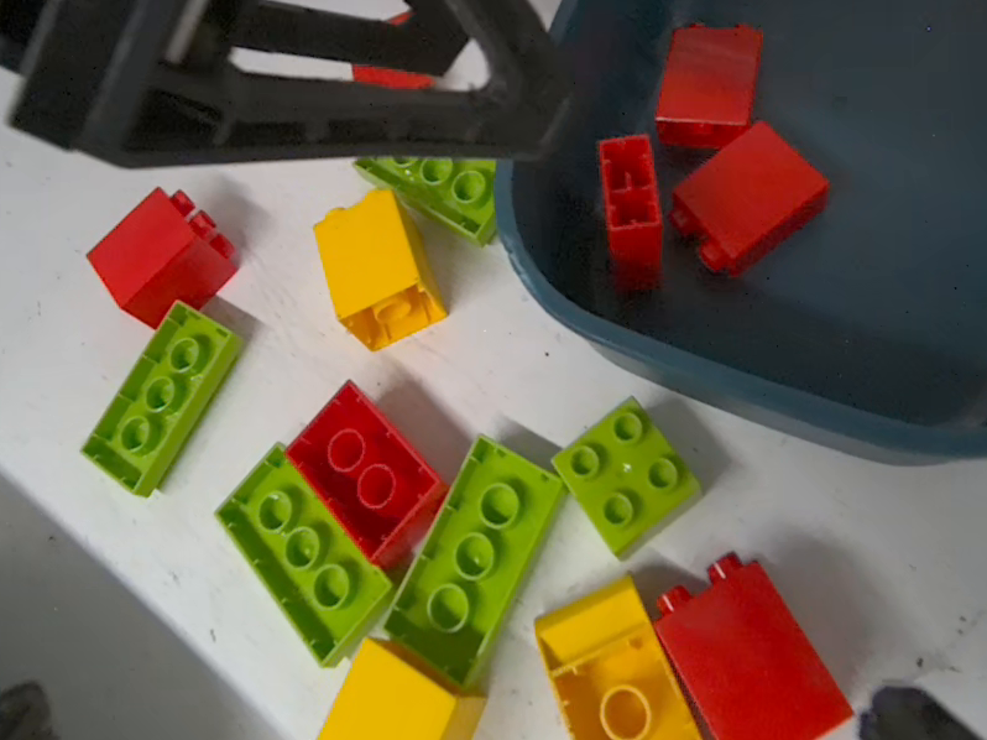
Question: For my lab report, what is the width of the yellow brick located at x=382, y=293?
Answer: Around 0.034 metres.

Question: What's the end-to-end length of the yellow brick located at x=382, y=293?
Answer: Around 0.049 metres.

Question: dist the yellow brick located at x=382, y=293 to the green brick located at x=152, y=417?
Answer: Around 0.108 metres.

